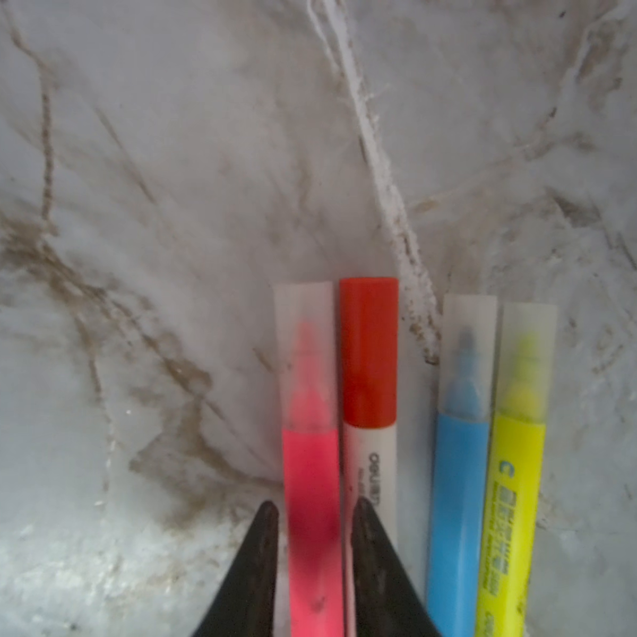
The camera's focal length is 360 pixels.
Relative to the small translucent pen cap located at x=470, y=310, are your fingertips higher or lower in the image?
The fingertips are lower in the image.
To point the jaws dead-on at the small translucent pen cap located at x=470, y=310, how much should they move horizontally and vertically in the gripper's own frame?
It's 4.5cm to the right and 4.2cm up in the gripper's frame.
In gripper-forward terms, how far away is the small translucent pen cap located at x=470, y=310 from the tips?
About 3.4cm along the axis.
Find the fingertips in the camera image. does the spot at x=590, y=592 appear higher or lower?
In the camera image, the spot at x=590, y=592 appears lower than the fingertips.
